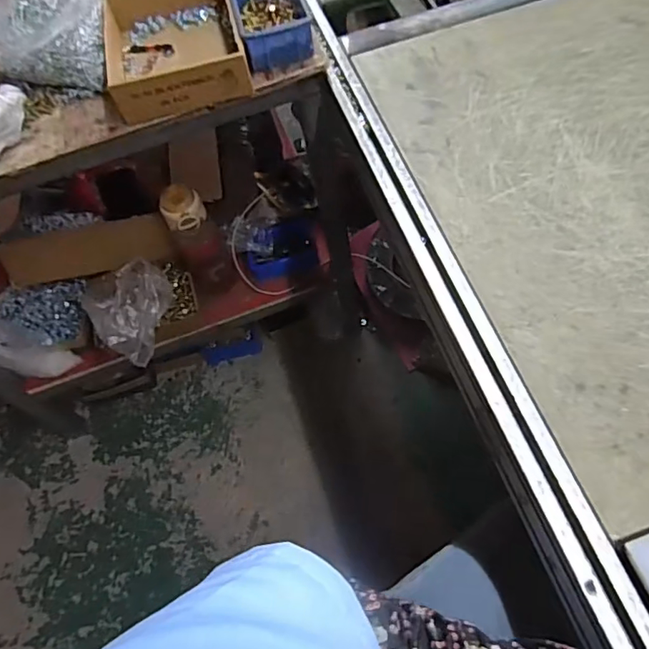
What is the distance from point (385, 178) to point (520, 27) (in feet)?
1.124

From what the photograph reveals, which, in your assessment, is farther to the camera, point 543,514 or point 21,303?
point 21,303

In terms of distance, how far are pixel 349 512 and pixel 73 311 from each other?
0.725 meters

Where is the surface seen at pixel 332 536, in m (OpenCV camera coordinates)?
(0.018, 0.471, 1.161)

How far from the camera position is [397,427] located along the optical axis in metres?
1.256

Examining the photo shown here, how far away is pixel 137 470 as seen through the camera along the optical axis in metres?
1.307

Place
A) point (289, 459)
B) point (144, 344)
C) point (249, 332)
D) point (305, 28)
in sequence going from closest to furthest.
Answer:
point (305, 28), point (144, 344), point (289, 459), point (249, 332)

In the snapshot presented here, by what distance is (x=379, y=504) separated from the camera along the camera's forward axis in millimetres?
1173

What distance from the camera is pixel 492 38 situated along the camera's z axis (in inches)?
30.69

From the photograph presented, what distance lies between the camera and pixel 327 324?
1383 mm

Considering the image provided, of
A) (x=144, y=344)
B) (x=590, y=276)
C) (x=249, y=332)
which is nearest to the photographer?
(x=590, y=276)

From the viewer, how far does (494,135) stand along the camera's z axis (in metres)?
0.684

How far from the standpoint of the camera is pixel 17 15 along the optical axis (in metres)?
0.786

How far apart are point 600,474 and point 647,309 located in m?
0.187

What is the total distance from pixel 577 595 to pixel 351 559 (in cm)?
77.6

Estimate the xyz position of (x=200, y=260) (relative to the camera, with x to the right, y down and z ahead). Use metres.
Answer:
(-0.251, -0.127, 1.129)

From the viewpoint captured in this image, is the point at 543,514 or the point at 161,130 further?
the point at 161,130

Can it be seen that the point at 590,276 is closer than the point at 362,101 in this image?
Yes

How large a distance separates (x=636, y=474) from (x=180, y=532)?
3.391ft

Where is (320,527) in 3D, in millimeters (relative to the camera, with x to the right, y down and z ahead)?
(-9, 457, 1176)

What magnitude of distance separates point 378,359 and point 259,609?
45.43 inches

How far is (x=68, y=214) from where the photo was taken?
3.844 feet

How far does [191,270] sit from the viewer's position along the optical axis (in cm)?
114.7
